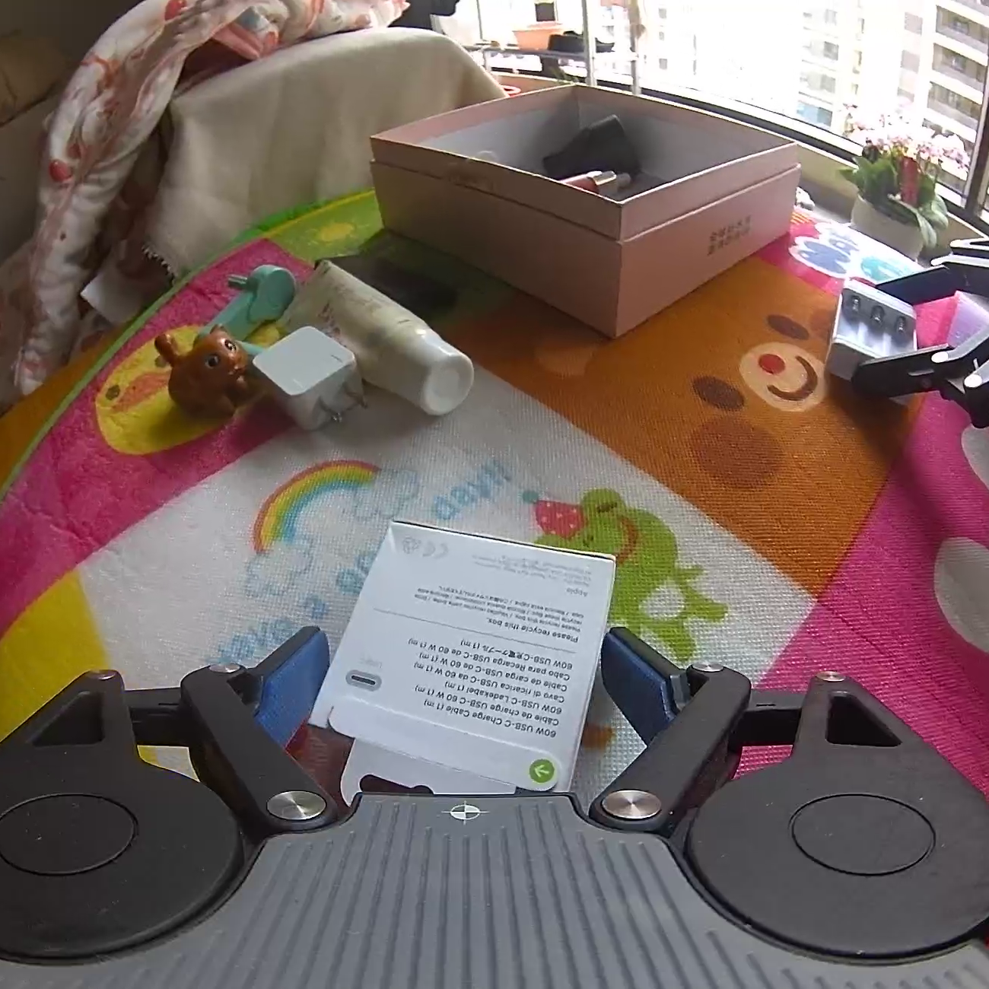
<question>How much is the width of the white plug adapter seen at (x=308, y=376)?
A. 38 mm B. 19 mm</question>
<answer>A</answer>
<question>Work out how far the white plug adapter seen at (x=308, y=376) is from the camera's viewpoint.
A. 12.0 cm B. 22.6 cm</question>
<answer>B</answer>
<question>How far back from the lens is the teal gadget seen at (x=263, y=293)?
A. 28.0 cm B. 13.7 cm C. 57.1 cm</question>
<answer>A</answer>
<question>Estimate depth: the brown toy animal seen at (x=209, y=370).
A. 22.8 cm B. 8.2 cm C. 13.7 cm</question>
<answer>A</answer>
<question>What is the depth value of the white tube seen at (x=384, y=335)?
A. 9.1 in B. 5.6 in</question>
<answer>A</answer>
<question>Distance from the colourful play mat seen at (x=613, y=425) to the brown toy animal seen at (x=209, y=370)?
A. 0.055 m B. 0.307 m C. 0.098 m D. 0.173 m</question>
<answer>D</answer>
